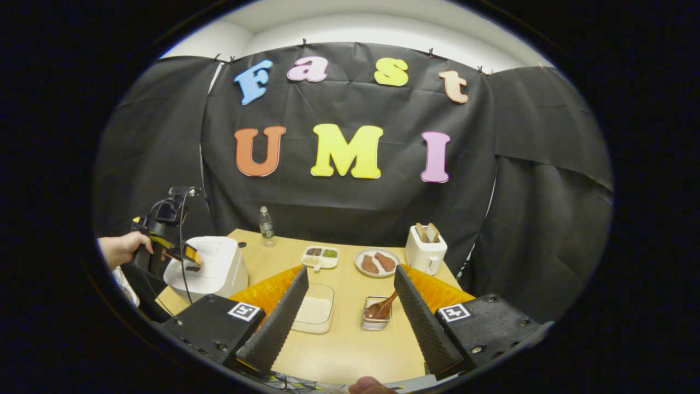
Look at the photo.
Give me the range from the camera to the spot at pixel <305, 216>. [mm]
911 millimeters
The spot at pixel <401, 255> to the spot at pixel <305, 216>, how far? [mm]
537 millimeters
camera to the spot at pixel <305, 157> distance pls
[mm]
849 millimeters
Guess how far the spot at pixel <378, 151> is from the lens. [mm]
849 millimeters
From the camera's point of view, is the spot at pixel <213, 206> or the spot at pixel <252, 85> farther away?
the spot at pixel <213, 206>
